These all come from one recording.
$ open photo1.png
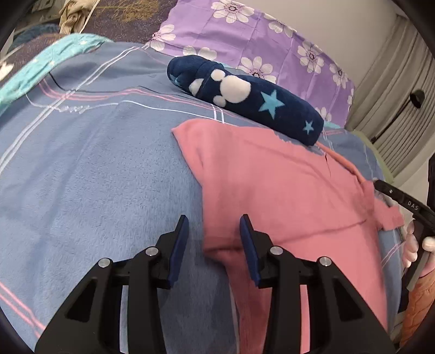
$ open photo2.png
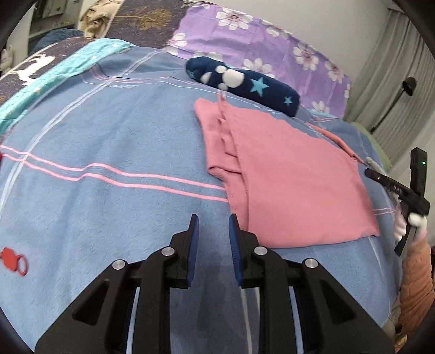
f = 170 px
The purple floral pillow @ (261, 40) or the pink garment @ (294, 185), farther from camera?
the purple floral pillow
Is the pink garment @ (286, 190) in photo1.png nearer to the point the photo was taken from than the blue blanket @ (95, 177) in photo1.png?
nope
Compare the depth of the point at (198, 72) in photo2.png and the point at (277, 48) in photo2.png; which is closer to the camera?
the point at (198, 72) in photo2.png
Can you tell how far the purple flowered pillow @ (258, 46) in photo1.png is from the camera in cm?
70.7 cm
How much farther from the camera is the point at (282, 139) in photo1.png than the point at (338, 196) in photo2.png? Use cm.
5.2 cm
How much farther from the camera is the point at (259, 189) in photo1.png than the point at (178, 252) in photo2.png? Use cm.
9.0 cm
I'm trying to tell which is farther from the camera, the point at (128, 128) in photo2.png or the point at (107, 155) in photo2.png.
the point at (128, 128) in photo2.png
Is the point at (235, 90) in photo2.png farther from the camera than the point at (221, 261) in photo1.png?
yep
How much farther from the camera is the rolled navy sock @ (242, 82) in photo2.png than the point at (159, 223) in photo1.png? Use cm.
29.6 cm
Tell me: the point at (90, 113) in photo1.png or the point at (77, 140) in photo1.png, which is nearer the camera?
the point at (77, 140) in photo1.png
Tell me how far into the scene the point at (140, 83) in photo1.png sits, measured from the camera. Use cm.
27.0 cm
